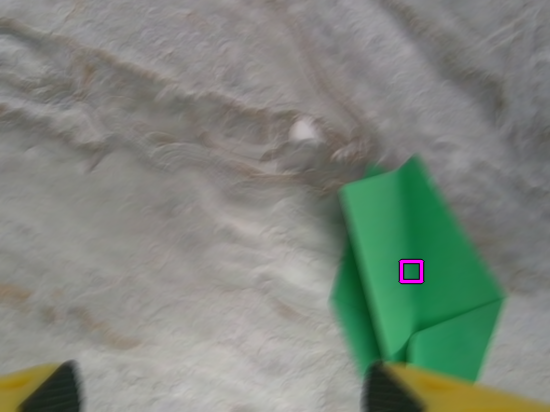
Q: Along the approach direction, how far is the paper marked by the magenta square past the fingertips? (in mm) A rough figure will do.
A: 148 mm.
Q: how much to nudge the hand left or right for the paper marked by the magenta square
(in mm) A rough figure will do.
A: Right: 113 mm.
